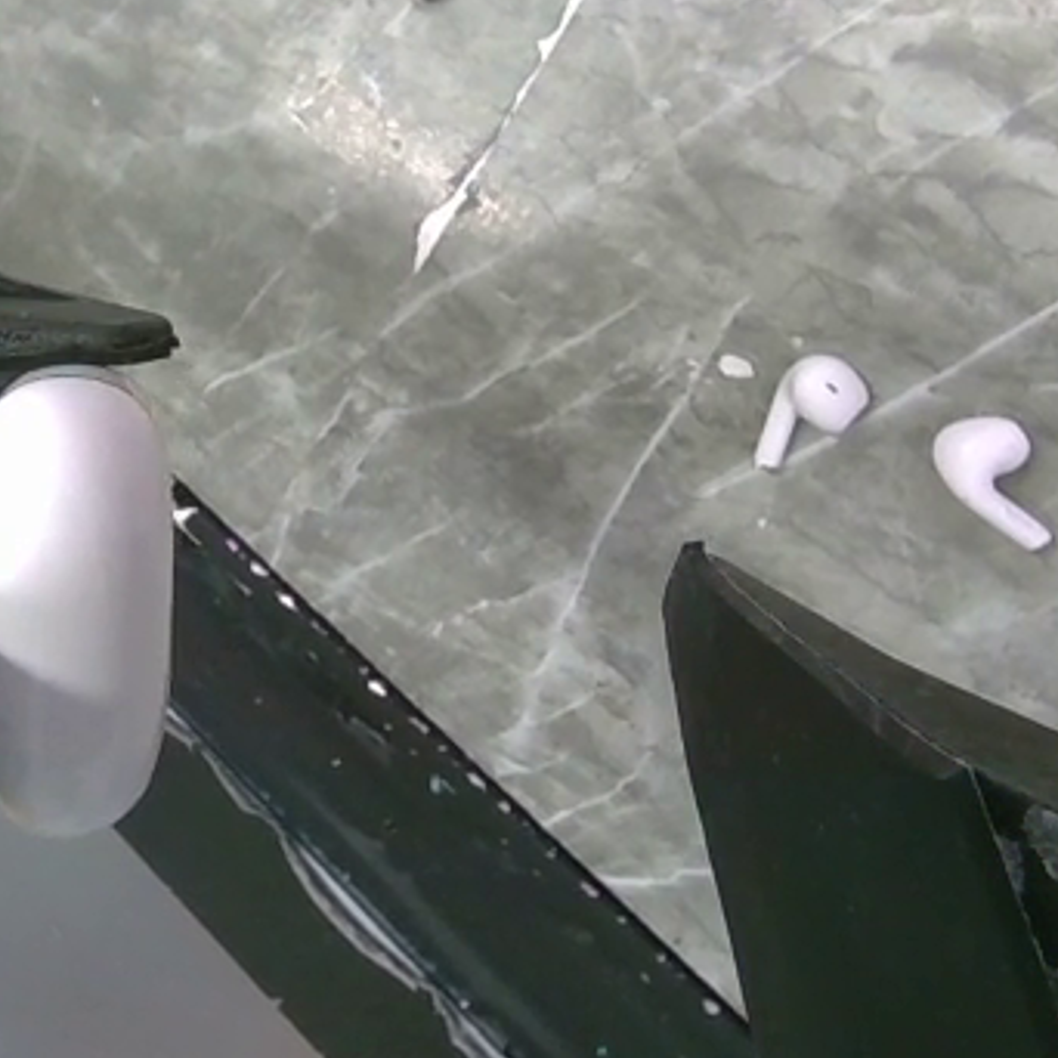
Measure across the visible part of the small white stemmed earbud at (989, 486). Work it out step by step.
True size: about 2.5 cm
Endpoints: (974, 418), (999, 529)
Size in pixels = sqrt((999 - 974)^2 + (529 - 418)^2) = 114 px
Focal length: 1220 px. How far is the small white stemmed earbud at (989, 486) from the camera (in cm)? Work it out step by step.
Depth = focal length * true size / size in pixels = 1220 * 2.5 / 114 = 26.8 cm
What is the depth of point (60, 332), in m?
0.146
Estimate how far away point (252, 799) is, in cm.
38.2
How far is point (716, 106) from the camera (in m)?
0.285
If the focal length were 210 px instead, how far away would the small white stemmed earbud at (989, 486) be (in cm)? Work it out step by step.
Depth = focal length * true size / size in pixels = 210 * 2.5 / 114 = 4.6 cm
